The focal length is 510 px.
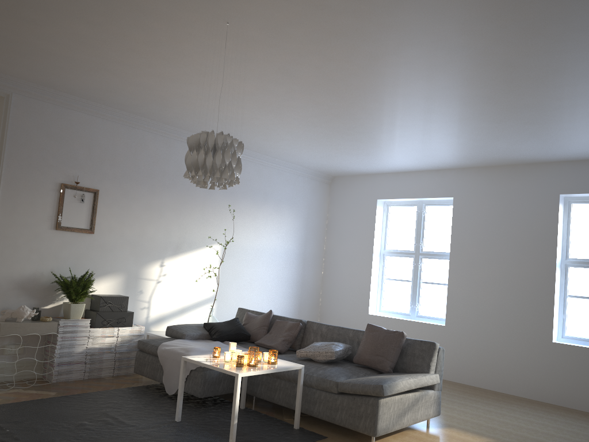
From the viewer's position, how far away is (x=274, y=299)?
7377 mm

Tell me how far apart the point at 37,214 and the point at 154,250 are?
135 centimetres

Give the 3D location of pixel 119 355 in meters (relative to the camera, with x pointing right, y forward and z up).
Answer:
(-1.82, 5.31, -1.32)

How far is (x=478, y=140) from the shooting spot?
539 centimetres

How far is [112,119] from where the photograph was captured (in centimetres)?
547

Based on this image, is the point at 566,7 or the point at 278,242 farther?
the point at 278,242

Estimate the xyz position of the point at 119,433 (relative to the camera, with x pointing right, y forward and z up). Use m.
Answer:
(-1.24, 3.63, -1.45)

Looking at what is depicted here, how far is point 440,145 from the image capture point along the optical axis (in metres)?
5.73

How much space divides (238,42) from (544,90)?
7.62 feet

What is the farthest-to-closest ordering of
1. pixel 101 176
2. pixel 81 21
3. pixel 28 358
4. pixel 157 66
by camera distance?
1. pixel 101 176
2. pixel 28 358
3. pixel 157 66
4. pixel 81 21

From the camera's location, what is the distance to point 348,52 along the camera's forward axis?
3510mm

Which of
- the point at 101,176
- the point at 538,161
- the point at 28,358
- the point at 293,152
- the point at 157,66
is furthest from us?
the point at 293,152

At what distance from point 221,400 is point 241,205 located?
289 cm

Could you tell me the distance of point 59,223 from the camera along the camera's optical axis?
16.6 ft

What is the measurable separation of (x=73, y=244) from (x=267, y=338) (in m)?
2.21

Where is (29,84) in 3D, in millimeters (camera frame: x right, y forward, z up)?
(-2483, 4781, 1356)

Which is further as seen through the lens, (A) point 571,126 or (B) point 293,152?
(B) point 293,152

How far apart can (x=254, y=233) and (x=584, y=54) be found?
4660 millimetres

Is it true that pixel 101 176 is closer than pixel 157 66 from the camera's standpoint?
No

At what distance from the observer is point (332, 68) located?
3.83 meters

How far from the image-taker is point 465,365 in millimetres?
6479

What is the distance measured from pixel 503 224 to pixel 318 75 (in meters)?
3.58

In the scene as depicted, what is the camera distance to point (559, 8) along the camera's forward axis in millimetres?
2735
